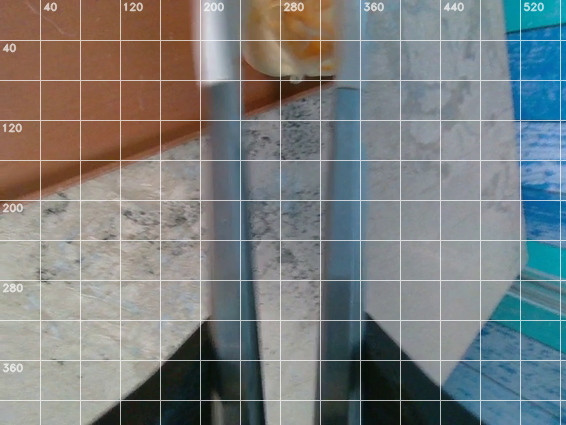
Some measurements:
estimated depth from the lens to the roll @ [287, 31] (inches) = 5.5
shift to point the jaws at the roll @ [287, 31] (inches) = 0.0 to the left / 2.9 up
